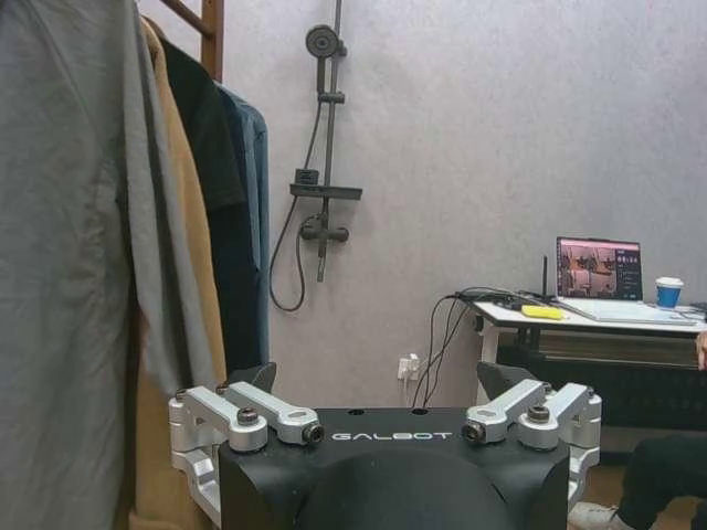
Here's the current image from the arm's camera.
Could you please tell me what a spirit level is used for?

It is used to check whether a surface is perfectly horizontal or vertical.

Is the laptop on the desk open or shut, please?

It is open.

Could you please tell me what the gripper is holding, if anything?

Nothing, it appears empty.

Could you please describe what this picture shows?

A black and silver robot gripper is in the foreground of a room with hanging clothes on the left, a dark shower fixture on a grey wall, and a desk with electronics and a cup on the right, where part of a seated person is visible.

Which one is farther, camera-wise: the surface at (x=455, y=349) or the point at (x=212, y=33)?

Comparing how far the surface at (x=455, y=349) and the point at (x=212, y=33) are from the camera, the farther is the surface at (x=455, y=349).

